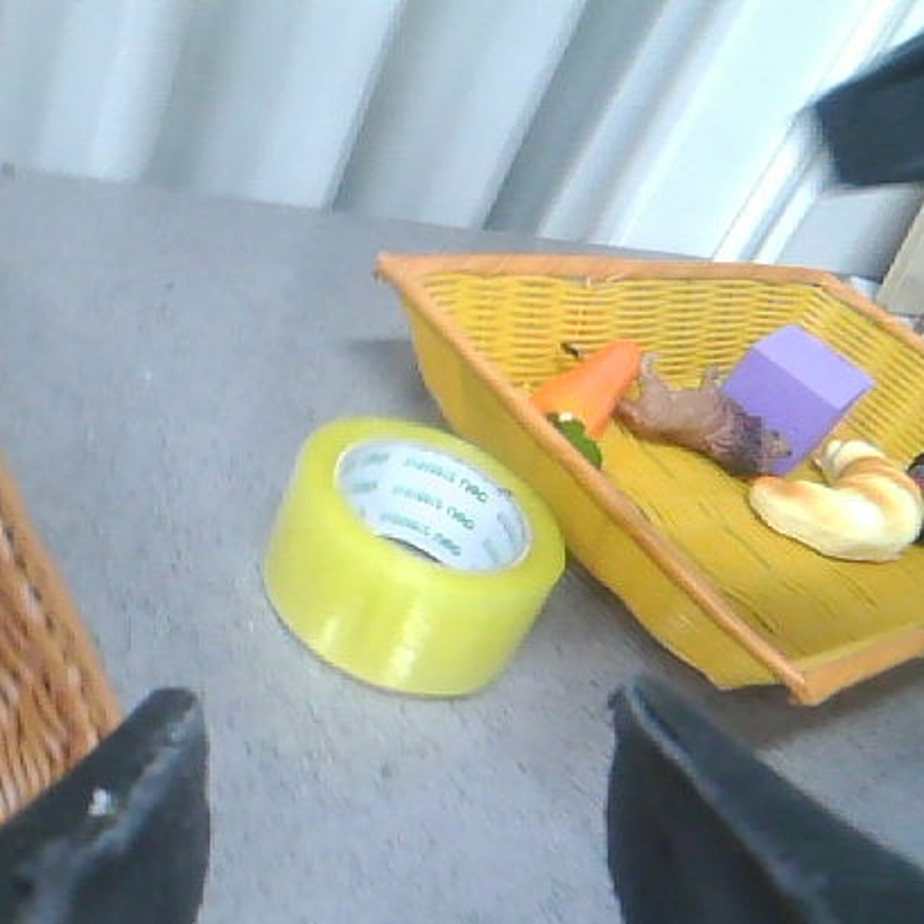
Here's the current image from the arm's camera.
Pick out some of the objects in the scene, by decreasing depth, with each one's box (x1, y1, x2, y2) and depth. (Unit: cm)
- purple box: [723, 325, 874, 474], 62.6 cm
- brown ginger root: [617, 357, 791, 477], 60.7 cm
- bread roll: [748, 441, 924, 563], 58.9 cm
- orange carrot: [531, 339, 642, 438], 57.2 cm
- yellow tape roll: [264, 418, 565, 696], 38.4 cm

